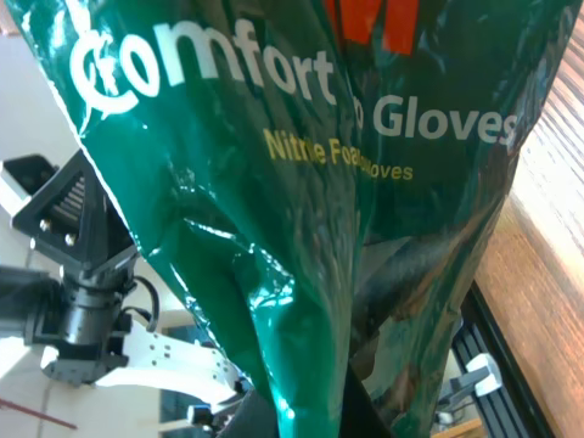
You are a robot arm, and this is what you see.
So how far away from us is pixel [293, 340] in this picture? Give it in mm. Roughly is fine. Looks like 63 mm.
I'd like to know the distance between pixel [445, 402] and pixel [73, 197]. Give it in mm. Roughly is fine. They're about 339 mm apart.
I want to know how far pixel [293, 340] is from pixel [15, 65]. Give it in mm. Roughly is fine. Around 2730 mm.
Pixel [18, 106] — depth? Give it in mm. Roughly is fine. Somewhere near 2342 mm.
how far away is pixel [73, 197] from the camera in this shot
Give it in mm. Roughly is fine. Somewhere near 285 mm.
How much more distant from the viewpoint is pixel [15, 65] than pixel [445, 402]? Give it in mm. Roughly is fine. Pixel [15, 65] sits 1846 mm further back.
